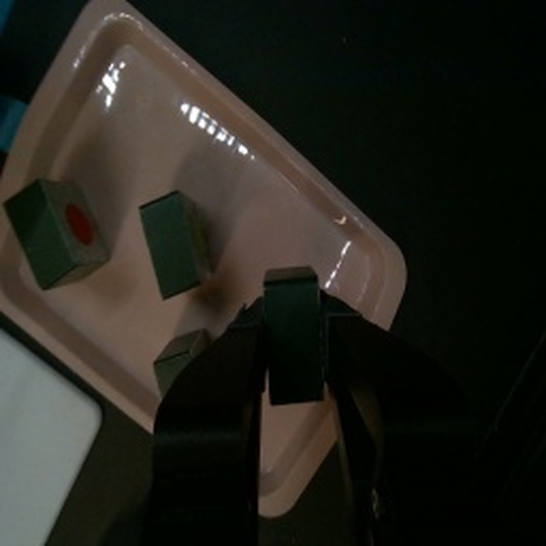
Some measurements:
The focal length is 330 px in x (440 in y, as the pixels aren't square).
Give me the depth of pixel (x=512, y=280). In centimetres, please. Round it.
20 centimetres.
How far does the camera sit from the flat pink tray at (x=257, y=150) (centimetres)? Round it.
It's roughly 19 centimetres from the lens.
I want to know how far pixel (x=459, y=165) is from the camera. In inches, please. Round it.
About 8 inches from the camera.
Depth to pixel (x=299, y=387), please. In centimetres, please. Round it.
Close to 11 centimetres.
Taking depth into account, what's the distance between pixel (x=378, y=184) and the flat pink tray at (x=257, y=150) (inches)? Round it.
I get 3 inches.
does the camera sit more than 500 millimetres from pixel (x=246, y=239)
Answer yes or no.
No
